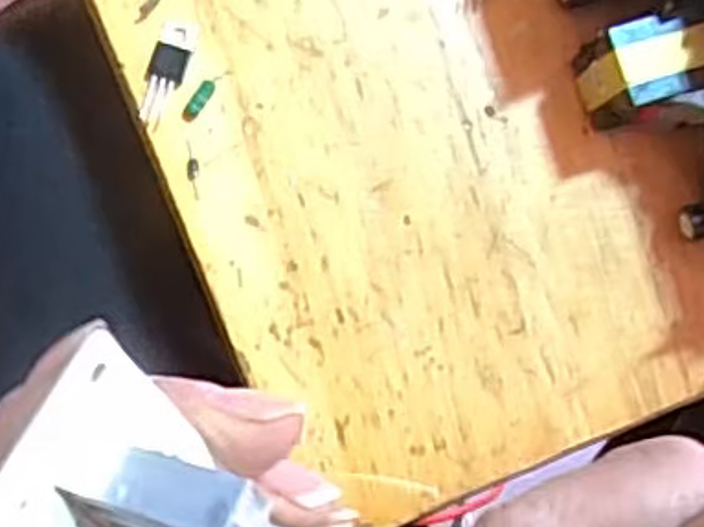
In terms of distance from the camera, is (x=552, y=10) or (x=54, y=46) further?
(x=54, y=46)

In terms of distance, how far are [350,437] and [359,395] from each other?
12 mm

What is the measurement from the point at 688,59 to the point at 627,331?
0.08 m

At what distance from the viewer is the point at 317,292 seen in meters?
0.30

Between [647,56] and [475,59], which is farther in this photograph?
[475,59]

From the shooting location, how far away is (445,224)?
0.30 metres

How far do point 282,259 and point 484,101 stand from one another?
72 mm

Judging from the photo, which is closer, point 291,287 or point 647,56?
point 647,56

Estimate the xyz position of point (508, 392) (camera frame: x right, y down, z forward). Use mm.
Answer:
(43, 36, 299)

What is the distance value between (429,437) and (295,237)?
0.07 meters

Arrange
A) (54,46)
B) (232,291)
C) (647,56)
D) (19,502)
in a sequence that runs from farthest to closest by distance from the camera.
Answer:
1. (54,46)
2. (232,291)
3. (647,56)
4. (19,502)

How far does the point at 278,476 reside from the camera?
20.3cm

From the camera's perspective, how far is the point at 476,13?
0.991 feet

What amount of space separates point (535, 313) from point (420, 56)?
3.12 inches

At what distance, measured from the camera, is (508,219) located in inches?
11.82

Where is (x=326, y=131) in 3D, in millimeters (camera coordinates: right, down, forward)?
(-7, -37, 299)

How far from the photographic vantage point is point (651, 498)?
172 mm

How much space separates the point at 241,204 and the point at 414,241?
0.05 meters

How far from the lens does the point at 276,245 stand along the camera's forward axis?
0.30 metres

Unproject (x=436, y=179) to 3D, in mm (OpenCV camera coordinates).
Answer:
(24, -24, 300)

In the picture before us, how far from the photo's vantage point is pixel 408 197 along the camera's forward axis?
11.76 inches

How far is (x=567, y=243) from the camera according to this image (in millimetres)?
301

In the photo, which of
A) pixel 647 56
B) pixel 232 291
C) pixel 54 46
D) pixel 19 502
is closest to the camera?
pixel 19 502
